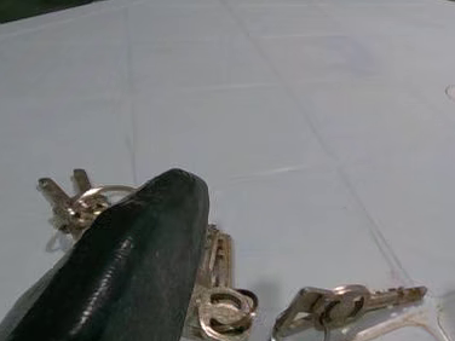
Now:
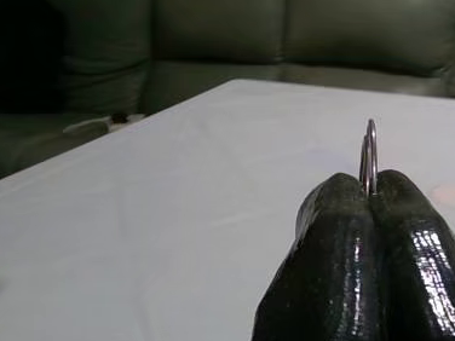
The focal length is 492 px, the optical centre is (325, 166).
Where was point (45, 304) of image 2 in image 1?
[39, 134]
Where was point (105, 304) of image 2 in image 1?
[98, 142]
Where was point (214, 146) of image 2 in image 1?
[231, 20]
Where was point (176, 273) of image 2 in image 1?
[172, 126]
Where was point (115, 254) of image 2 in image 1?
[115, 101]
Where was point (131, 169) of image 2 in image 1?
[143, 30]
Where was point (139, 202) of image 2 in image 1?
[146, 60]
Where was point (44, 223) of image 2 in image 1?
[48, 65]
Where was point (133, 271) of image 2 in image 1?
[130, 118]
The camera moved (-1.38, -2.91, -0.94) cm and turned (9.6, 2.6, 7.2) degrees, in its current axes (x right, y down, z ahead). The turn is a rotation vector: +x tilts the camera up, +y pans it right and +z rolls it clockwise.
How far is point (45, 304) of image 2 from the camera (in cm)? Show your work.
Match in image 1: (39, 134)
Lens distortion: small
Corrected for the turn = (39, 134) rotated by (-9.6, -2.6, -7.2) degrees = (9, 256)
Shift in y = 256 - 304 = -48 px
Pixels from centre = 256 - 166 = 90 px
Depth = (focal length * move down - pixels from centre * move ahead) / shift = (492 * (-2.91) - 90 * (-0.94)) / (-48) = (-1431.72 - (-84.6)) / (-48) = -1347.12 / (-48) = 28.1 cm
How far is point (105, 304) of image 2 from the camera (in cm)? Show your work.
Match in image 1: (98, 142)
Lens distortion: small
Corrected for the turn = (98, 142) rotated by (-9.6, -2.6, -7.2) degrees = (72, 256)
Shift in y = 256 - 304 = -48 px
Pixels from centre = 256 - 166 = 90 px
Depth = (focal length * move down - pixels from centre * move ahead) / shift = (492 * (-2.91) - 90 * (-0.94)) / (-48) = (-1431.72 - (-84.6)) / (-48) = -1347.12 / (-48) = 28.1 cm
